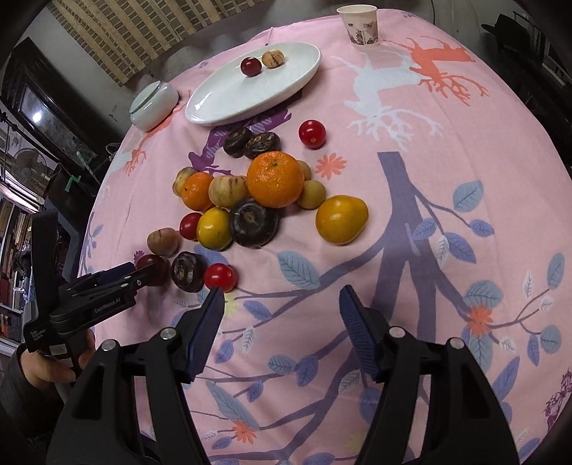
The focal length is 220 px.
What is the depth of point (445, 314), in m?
0.128
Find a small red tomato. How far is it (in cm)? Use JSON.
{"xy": [219, 275], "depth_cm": 18.9}
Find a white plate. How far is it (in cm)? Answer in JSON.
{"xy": [229, 97], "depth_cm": 33.4}
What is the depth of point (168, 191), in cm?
30.0
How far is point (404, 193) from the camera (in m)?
0.175
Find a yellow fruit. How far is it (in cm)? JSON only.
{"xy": [342, 217], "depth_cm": 15.8}
